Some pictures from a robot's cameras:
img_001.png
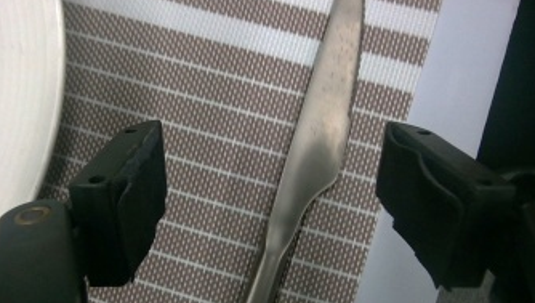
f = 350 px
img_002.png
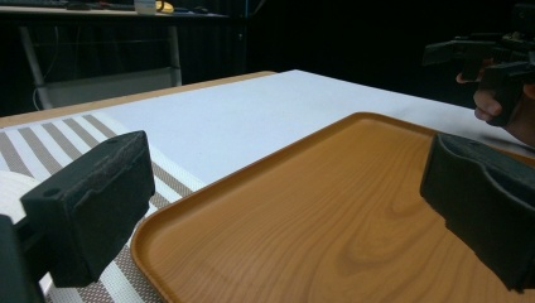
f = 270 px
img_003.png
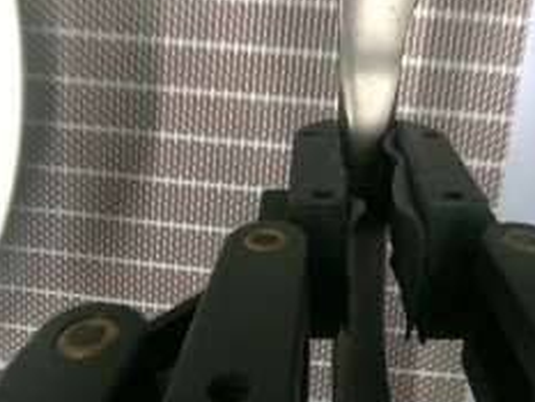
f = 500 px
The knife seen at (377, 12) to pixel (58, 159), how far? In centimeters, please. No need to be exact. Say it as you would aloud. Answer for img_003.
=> Ten centimetres.
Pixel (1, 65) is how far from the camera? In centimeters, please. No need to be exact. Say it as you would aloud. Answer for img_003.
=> Twelve centimetres.
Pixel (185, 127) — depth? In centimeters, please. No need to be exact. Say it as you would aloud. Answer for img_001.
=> Fourteen centimetres.
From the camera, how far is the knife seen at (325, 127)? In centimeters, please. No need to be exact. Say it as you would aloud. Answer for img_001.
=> Fourteen centimetres.
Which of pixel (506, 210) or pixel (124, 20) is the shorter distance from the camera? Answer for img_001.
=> Pixel (506, 210).
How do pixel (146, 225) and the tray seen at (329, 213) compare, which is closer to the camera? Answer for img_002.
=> Pixel (146, 225).
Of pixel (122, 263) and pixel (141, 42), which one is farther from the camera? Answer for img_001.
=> Pixel (141, 42).
